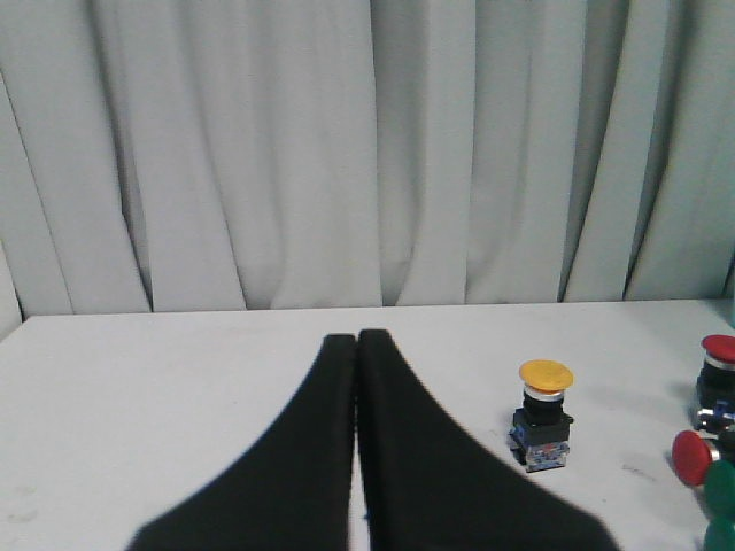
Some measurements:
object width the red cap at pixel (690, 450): 3.0 cm
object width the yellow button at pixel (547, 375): 3.7 cm
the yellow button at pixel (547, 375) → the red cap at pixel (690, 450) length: 11.5 cm
